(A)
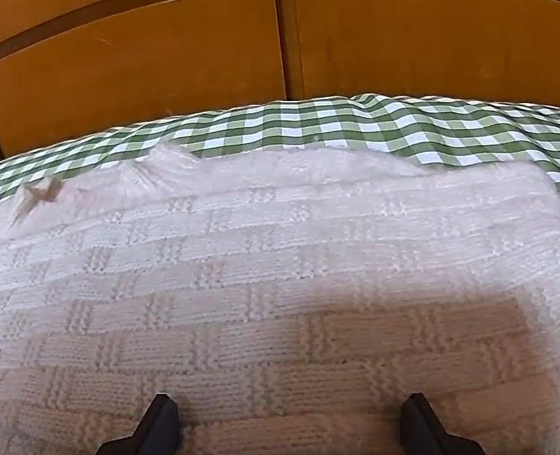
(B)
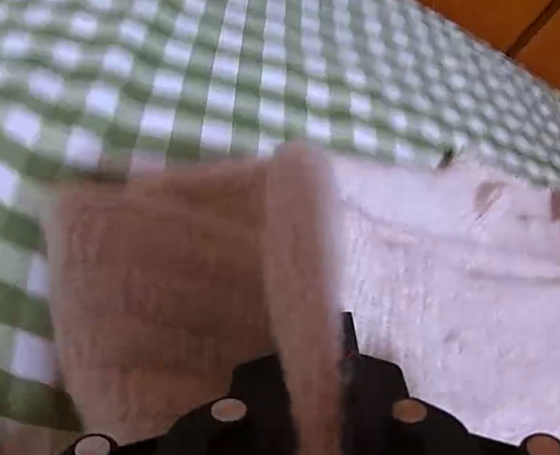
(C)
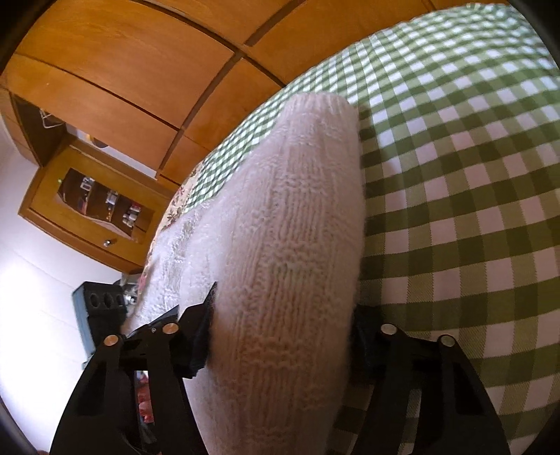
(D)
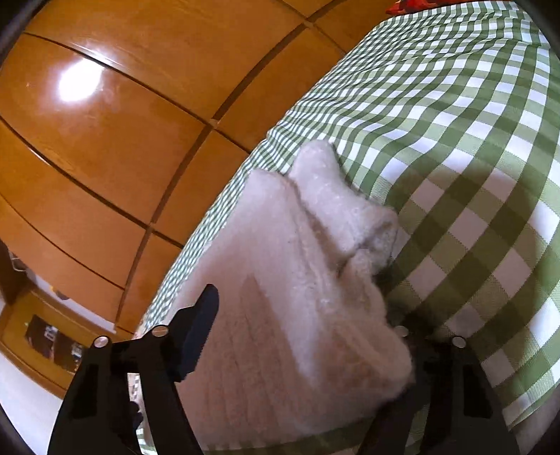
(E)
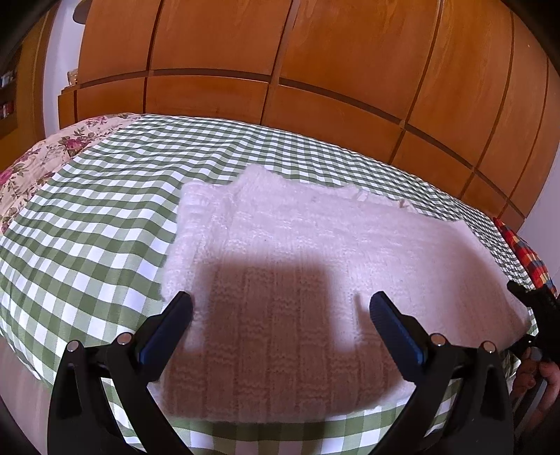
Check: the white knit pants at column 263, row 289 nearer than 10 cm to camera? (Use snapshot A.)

Nope.

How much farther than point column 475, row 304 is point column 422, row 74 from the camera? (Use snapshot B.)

By about 13.3 cm.

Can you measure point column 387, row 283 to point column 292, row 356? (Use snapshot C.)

It comes to 5.9 cm.

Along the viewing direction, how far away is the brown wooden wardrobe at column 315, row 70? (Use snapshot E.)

41.7 cm or so.

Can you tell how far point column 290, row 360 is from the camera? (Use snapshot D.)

8.7 cm from the camera.

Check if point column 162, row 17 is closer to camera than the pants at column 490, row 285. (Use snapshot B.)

Nope.

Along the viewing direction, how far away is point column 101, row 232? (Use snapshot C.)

Roughly 159.0 cm.

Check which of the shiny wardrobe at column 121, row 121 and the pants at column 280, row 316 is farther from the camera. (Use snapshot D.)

The shiny wardrobe, by depth.

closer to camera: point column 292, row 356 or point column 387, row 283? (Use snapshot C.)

Point column 292, row 356 is in front.

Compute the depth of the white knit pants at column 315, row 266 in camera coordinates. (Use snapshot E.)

Its depth is about 14.7 cm.

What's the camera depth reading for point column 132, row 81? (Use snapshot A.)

Depth: 41.1 cm.

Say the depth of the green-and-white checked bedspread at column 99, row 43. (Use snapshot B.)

The camera is 19.2 cm from the green-and-white checked bedspread at column 99, row 43.

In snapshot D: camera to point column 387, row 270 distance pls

That's 9.6 cm.

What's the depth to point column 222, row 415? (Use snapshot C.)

6.5 cm, roughly.

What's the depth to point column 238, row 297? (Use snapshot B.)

Looks like 13.7 cm.

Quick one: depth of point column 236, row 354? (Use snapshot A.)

I'd say 12.7 cm.

